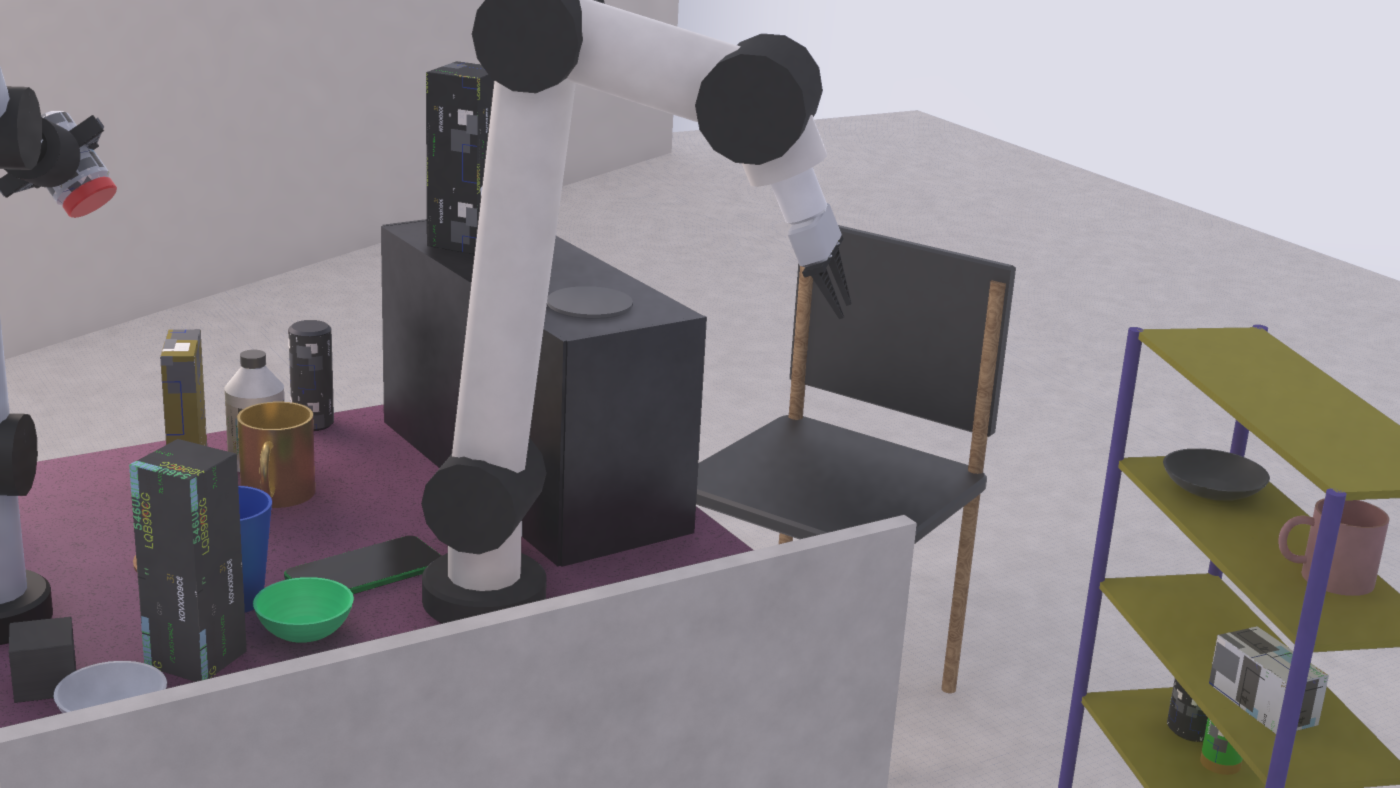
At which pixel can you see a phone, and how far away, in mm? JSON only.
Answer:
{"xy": [371, 564], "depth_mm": 1879}

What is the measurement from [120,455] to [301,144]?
3370mm

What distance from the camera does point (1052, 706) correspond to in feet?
10.842

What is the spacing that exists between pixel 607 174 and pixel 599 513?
4892mm

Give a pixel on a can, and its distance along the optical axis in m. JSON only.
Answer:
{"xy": [312, 369], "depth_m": 2.182}

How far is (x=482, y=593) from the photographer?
177.7cm

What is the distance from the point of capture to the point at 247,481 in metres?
2.008

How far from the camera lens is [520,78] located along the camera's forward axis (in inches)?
61.49

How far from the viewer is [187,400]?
2.008 metres

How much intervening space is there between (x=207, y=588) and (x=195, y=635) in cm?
4.6

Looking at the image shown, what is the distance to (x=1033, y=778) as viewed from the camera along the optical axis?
3079 millimetres

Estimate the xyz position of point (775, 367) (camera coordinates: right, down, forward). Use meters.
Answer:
(0.211, -0.074, 4.886)

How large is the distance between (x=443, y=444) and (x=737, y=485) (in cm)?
102.0

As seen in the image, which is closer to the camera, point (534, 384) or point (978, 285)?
point (534, 384)

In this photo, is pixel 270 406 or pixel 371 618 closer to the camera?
pixel 371 618

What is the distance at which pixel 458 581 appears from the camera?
1788 millimetres

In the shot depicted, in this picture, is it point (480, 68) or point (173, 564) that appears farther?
point (480, 68)

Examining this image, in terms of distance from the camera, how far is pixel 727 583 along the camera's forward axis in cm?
162.1

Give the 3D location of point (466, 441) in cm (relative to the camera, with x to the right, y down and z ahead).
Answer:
(-23.1, 4.7, 172.7)
